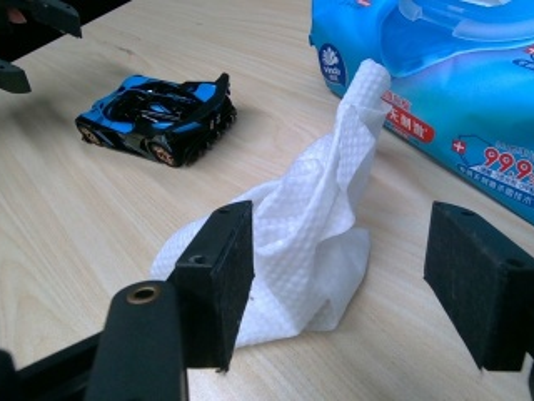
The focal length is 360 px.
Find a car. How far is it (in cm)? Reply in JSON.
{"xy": [159, 121], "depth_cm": 24.6}
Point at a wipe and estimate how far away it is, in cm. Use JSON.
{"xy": [311, 246], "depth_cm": 13.2}
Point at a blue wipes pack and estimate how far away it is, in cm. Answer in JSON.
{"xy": [523, 96], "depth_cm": 13.7}
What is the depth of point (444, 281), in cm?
9.2
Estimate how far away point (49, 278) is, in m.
0.209
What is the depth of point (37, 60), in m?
0.481
